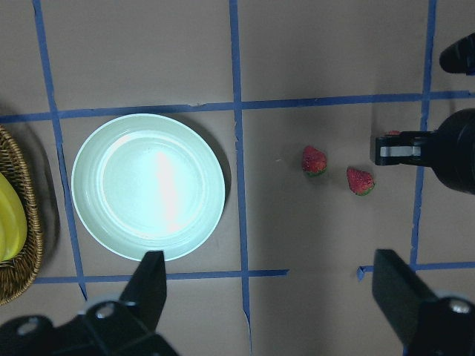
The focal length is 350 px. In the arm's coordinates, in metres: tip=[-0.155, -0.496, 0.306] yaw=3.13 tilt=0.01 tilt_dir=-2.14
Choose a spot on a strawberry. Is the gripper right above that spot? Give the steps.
Strawberry: at (314, 159)
Where the gripper would land: (256, 160)
Gap right in the picture ≈ 0.072 m
Gap up in the picture ≈ 0.003 m
Picture right, in the arm's axes = (cos(yaw), sin(yaw)) = (cos(3.13), sin(3.13)) = (-1.000, 0.012)
Picture up, in the arm's axes = (-sin(yaw), cos(yaw)) = (-0.012, -1.000)
Move = gap right · picture right + gap up · picture up = 0.072 · (-1.000, 0.012) + 0.003 · (-0.012, -1.000) = (-0.072, -0.002) m
New position = tip + move = (-0.155, -0.496) + (-0.072, -0.002) = (-0.227, -0.498) m
Length of the move = √((-0.072)² + (-0.002)²) = 0.072 m
Lined up (within 0.02 m)? 0.072 ≥ 0.02, so no
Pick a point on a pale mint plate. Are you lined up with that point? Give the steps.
Pale mint plate: at (147, 189)
Where the gripper would land: (256, 160)
Gap right in the picture ≈ -0.146 m
Gap up in the picture ≈ -0.036 m
Picture right, in the arm's axes = (cos(yaw), sin(yaw)) = (cos(3.13), sin(3.13)) = (-1.000, 0.012)
Picture up, in the arm's axes = (-sin(yaw), cos(yaw)) = (-0.012, -1.000)
Move = gap right · picture right + gap up · picture up = -0.146 · (-1.000, 0.012) + (-0.036) · (-0.012, -1.000) = (0.146, 0.034) m
New position = tip + move = (-0.155, -0.496) + (0.146, 0.034) = (-0.009, -0.462) m
Length of the move = √(0.146² + 0.034²) = 0.150 m
Lined up (within 0.02 m)? 0.150 ≥ 0.02, so no
